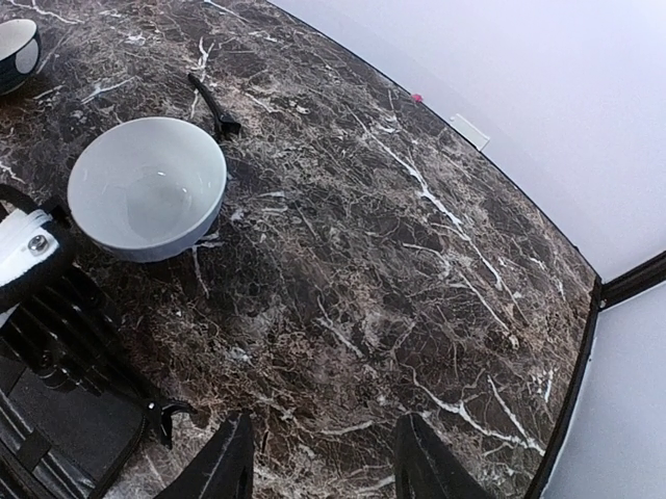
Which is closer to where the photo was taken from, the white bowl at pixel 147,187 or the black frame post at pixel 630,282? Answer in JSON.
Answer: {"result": "white bowl"}
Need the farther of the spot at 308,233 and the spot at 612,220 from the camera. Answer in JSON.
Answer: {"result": "spot at 612,220"}
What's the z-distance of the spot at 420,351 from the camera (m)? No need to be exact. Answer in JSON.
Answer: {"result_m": 0.30}
